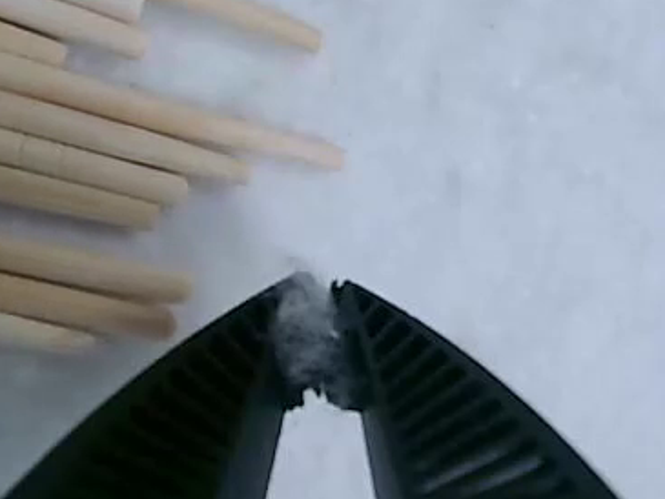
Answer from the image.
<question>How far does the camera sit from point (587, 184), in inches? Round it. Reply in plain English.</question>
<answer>Point (587, 184) has a depth from the camera of 7 inches.</answer>
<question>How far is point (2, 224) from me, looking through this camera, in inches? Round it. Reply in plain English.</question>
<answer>In this image, the depth of point (2, 224) is roughly 5 inches.</answer>
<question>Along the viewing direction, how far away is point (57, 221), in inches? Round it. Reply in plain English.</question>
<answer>In this image, the depth of point (57, 221) is roughly 5 inches.</answer>
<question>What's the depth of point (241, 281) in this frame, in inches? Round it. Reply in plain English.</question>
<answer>Point (241, 281) sits 6 inches from the camera.</answer>
